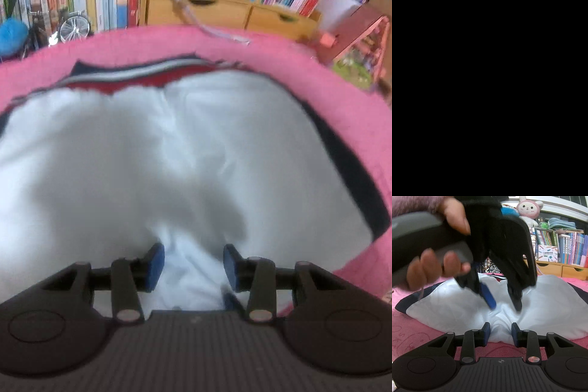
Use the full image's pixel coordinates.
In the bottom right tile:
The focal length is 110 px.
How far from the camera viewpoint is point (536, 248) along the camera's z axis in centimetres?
56.8

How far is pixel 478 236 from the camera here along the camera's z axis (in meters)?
0.096

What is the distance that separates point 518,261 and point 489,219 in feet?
0.174

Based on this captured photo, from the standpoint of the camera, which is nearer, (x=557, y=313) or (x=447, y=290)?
(x=557, y=313)

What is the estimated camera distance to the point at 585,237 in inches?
18.05

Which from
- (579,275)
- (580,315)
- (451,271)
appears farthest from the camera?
(579,275)

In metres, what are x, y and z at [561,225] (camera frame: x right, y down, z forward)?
(0.436, -0.446, 0.510)

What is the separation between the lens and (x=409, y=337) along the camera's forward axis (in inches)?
5.51

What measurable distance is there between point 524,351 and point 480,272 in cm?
55.5

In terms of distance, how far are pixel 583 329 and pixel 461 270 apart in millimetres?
185

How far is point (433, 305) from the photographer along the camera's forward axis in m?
0.202

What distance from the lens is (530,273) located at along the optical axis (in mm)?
121

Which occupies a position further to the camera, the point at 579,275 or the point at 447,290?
the point at 579,275

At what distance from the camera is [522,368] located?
45 millimetres

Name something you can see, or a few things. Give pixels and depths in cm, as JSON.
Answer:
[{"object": "white garment", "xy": [551, 301], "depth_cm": 19.6}, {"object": "pink table cover", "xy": [408, 336], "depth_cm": 14.3}]

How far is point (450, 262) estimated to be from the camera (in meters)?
0.076

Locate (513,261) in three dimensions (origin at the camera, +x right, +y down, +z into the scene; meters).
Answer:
(0.025, -0.035, 0.119)

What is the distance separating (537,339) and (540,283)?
21.4 centimetres
